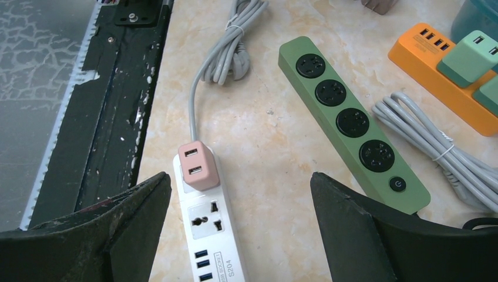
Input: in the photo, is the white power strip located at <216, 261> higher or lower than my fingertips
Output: lower
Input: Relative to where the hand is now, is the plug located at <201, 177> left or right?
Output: left
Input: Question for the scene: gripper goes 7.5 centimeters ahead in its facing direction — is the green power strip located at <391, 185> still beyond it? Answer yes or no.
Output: no
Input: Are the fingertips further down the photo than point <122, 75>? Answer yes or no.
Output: yes
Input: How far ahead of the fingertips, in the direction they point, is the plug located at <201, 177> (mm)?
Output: 45 millimeters
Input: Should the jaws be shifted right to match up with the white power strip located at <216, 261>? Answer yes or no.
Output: no
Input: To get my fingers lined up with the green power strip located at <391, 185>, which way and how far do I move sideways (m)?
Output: 0.150 meters to the right
